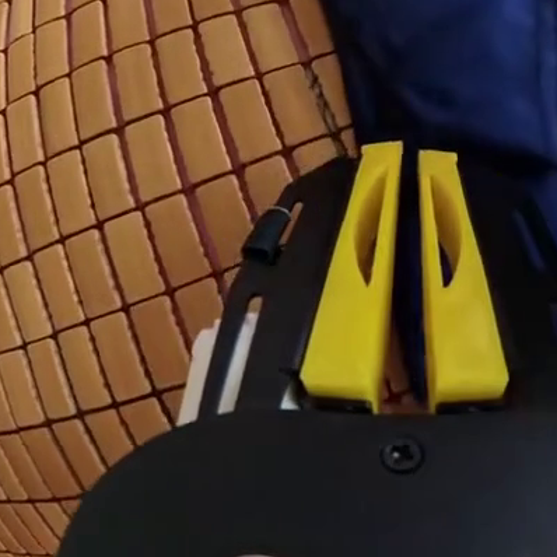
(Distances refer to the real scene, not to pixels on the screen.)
Prompt: Give me the direct distance from pixel 111,95 to pixel 213,115. Tell me briefly.
Response: I'd say 2.3 inches.

Prompt: Say the depth of pixel 210,122. Tell me briefly.
Response: Roughly 7.2 inches from the viewpoint.

Prompt: How far back from the lens is pixel 213,115? Tell me briefly.
Response: Close to 7.2 inches.

Prompt: Depth to pixel 84,24, please. Tell me briefly.
Response: About 7.4 inches from the camera.

Prompt: What is the distance between the camera and pixel 111,95? Tell me briefly.
Response: Its depth is about 7.4 inches.

